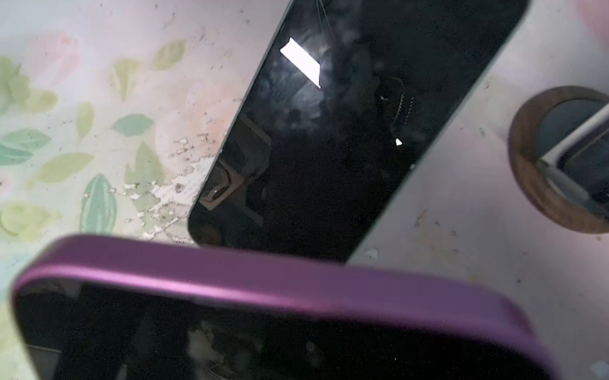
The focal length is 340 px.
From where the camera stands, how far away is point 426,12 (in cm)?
12.2

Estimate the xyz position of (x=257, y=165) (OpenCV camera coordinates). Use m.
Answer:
(-0.020, -0.010, 0.144)

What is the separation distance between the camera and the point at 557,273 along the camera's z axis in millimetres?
252

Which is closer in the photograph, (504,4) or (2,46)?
(504,4)

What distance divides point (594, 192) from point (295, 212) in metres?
0.171

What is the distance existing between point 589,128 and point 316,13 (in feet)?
0.557

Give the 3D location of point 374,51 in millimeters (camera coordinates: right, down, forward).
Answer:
(24, -46, 127)

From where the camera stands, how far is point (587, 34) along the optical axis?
0.958ft

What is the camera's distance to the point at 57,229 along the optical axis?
0.197 m

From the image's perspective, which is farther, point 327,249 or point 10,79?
point 10,79

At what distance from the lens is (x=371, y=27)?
0.410 feet

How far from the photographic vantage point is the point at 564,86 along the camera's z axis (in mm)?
280

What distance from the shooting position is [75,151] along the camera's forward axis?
207mm

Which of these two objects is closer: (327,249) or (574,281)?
(327,249)

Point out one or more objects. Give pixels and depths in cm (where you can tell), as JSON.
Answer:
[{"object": "purple-edged phone", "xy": [277, 279]}, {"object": "green-edged phone", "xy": [357, 68], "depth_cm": 12.9}]

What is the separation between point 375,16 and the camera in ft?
0.407

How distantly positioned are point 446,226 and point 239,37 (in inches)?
7.28

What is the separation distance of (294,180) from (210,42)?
149 millimetres
